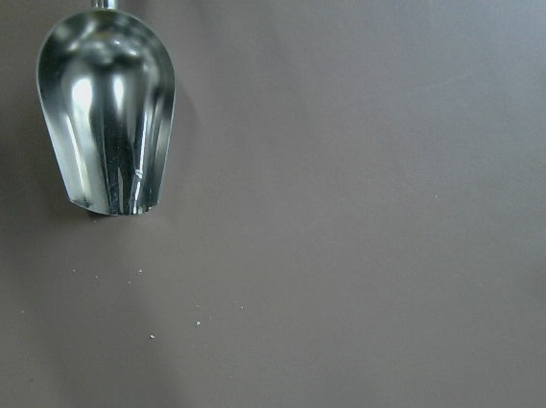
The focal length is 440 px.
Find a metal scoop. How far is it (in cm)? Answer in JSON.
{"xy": [105, 66], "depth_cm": 32.1}
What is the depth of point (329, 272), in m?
0.370
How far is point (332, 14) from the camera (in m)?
0.355
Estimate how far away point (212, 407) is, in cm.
37.5
